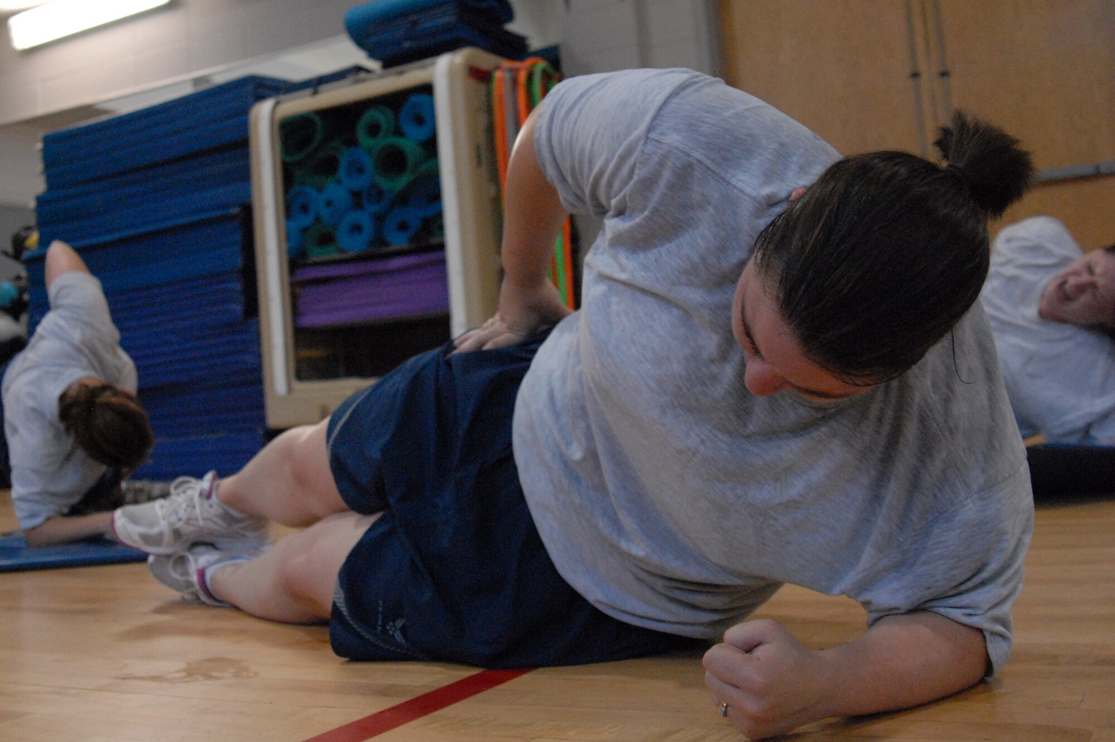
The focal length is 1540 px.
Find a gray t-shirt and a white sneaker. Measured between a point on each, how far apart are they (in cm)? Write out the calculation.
Gray t-shirt: at (692, 422), depth: about 160.3 cm
White sneaker: at (187, 522), depth: about 236.4 cm
Difference in the image plane: about 73.1 cm
Depth difference = 236.4 - 160.3 = 76.1 cm
Total distance = sqrt(difference in the image plane^2 + depth difference^2) = sqrt(73.1^2 + 76.1^2) = 105.5 cm
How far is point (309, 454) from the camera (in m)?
2.14
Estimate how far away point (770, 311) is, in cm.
144.5
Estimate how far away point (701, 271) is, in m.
1.59
